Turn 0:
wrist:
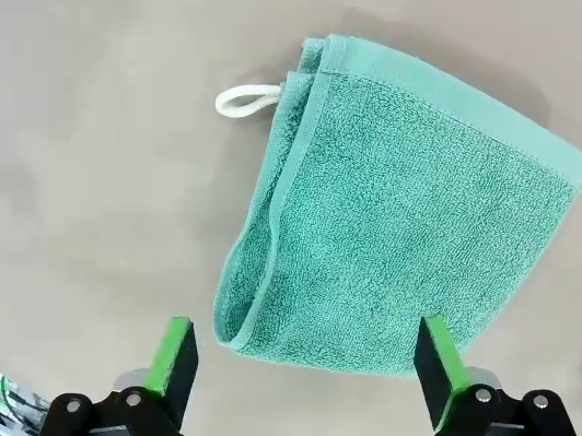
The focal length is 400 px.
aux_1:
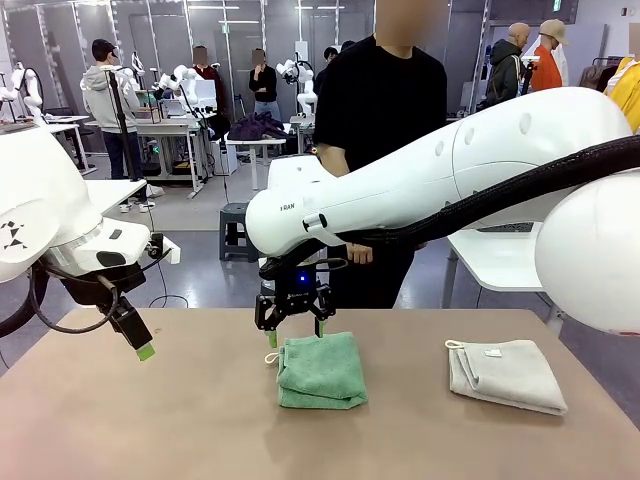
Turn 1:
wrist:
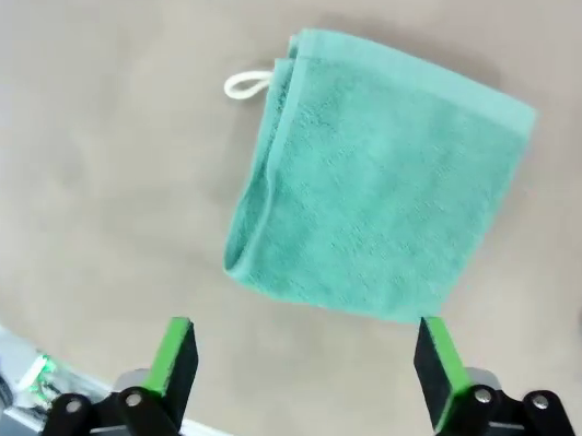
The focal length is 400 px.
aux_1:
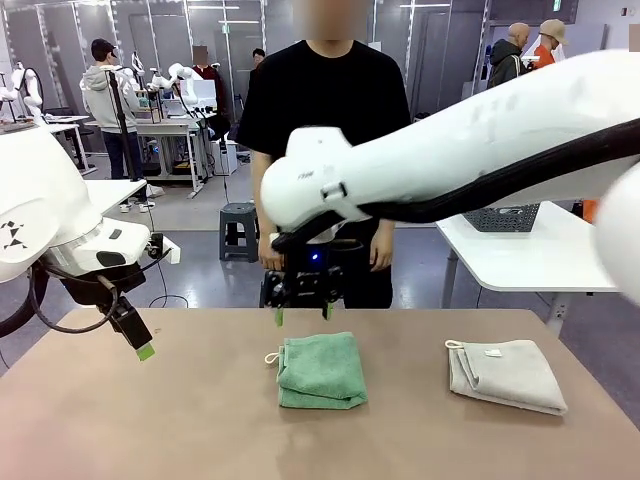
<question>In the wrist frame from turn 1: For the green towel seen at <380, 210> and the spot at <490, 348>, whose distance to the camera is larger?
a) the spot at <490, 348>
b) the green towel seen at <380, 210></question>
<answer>a</answer>
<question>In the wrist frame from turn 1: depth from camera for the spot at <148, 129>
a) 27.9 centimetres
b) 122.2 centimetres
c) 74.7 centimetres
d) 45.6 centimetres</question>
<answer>a</answer>
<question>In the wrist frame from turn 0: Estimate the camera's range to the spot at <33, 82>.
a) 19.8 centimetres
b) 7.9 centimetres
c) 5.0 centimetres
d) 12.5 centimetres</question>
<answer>a</answer>
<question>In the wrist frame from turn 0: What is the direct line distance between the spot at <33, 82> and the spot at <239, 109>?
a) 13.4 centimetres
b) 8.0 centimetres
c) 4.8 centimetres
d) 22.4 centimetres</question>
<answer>a</answer>
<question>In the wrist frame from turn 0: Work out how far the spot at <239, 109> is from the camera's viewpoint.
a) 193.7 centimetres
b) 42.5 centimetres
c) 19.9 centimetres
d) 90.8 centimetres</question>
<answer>c</answer>
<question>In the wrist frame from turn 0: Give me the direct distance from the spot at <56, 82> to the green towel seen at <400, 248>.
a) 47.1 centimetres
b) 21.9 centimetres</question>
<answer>b</answer>
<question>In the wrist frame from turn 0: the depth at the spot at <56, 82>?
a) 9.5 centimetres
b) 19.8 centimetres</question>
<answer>b</answer>
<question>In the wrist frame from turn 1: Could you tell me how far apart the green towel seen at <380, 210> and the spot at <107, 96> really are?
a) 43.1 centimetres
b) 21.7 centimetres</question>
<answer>b</answer>
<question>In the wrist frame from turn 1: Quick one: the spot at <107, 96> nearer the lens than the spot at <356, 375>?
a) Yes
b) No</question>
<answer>a</answer>
